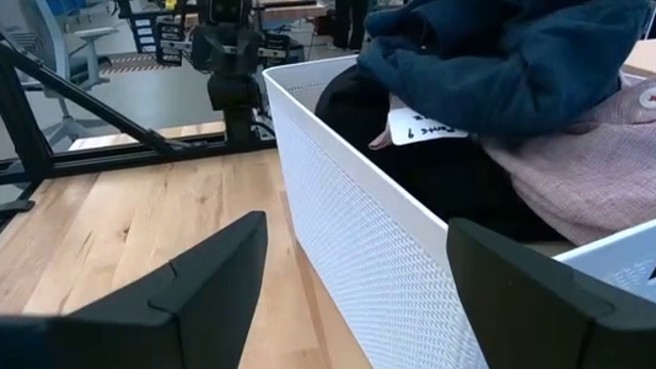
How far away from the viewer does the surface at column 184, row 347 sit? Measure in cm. Looks like 6.1 centimeters.
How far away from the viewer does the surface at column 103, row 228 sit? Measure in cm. Looks like 57.1 centimeters.
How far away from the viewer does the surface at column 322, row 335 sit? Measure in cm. Looks like 39.4 centimeters.
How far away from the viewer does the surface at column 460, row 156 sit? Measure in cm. Looks like 26.9 centimeters.
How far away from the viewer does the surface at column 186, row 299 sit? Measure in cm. Looks like 6.2 centimeters.
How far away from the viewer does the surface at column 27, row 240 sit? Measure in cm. Looks like 55.3 centimeters.
